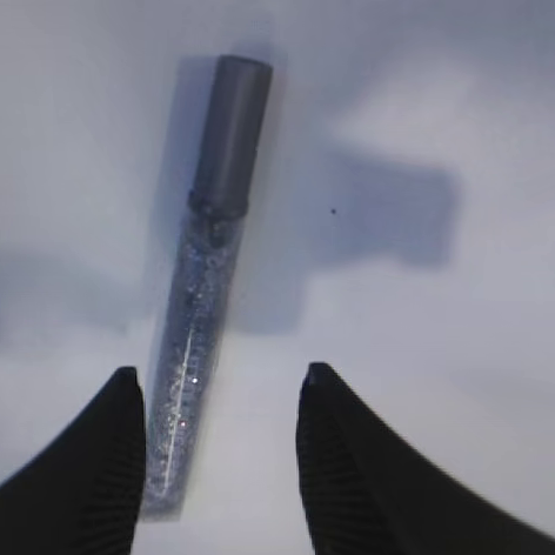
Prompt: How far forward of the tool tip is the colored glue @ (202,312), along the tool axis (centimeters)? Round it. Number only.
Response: 3

